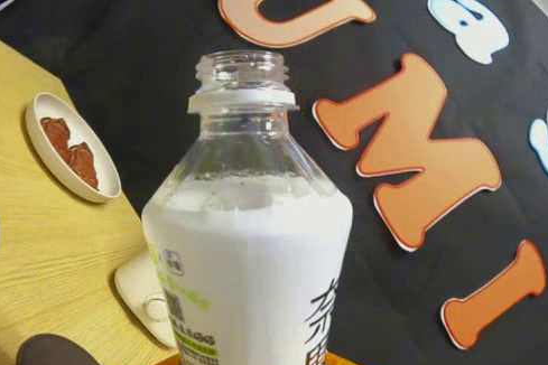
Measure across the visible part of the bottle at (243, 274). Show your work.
Physical size ≈ 4.9 cm
Edges: (164, 294), (345, 249)
Size in the image = √((345 - 164)² + (294 - 249)²) = 187 px
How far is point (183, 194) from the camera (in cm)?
8.7
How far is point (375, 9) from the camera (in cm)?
67.4
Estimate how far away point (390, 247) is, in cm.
61.3
